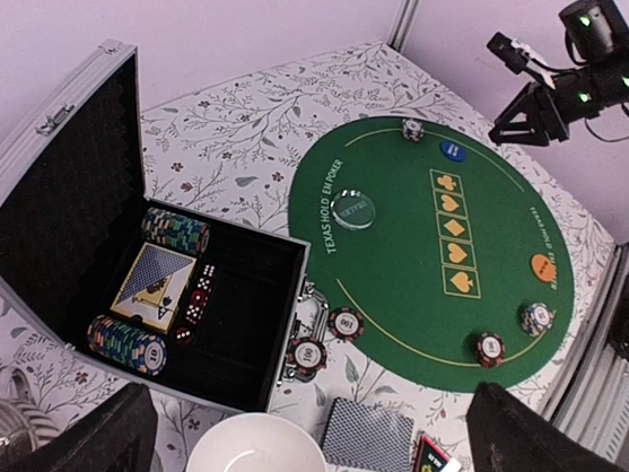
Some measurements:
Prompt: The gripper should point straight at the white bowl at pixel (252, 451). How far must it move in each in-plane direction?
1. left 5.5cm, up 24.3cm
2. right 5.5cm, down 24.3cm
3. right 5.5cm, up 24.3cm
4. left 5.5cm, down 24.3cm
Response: 4

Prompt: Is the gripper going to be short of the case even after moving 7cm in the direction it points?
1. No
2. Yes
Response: 2

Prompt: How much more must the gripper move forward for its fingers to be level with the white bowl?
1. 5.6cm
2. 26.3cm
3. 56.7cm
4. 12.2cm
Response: 4

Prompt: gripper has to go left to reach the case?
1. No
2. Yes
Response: 2

